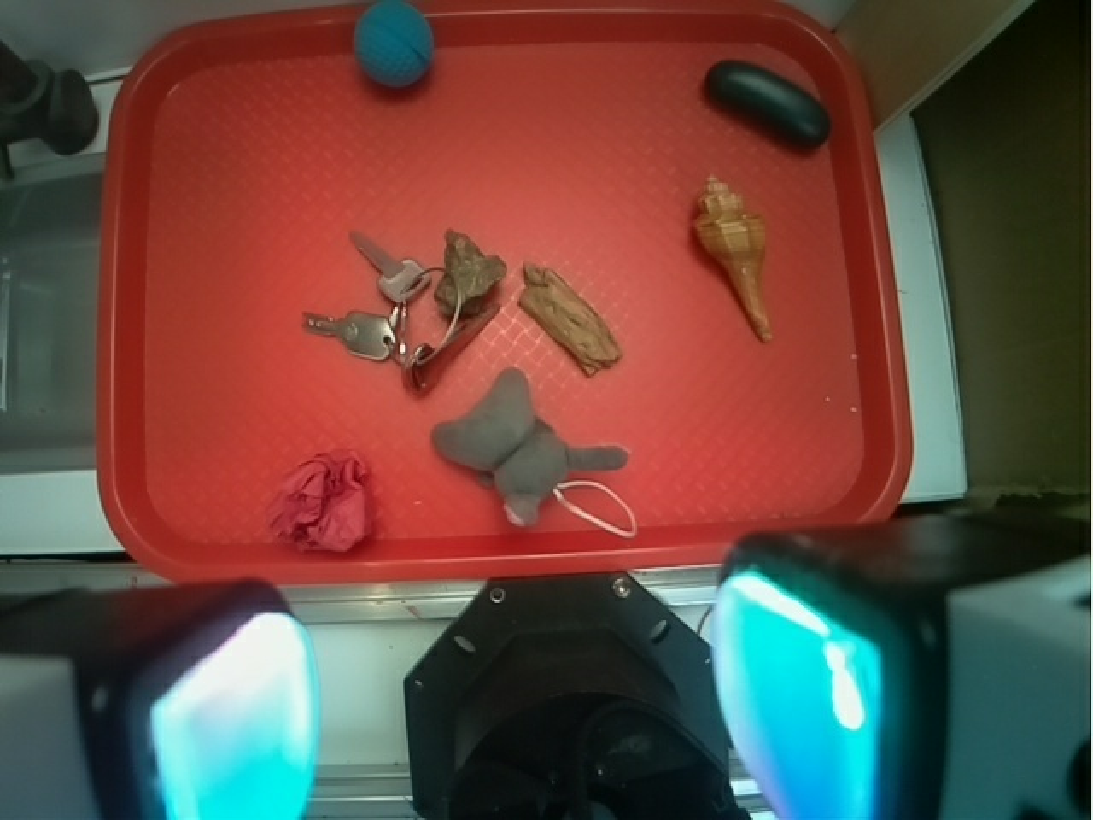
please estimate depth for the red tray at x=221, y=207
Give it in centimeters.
28.7 cm, roughly.
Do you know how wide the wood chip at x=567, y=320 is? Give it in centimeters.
That'd be about 2.5 cm.
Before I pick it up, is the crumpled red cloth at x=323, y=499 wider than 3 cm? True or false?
true
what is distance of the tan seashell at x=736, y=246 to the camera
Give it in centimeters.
Depth: 27.1 cm.
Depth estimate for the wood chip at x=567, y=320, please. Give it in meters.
0.276 m or so.
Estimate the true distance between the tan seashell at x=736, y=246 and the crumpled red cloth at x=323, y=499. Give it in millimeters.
Straight line: 231 mm.
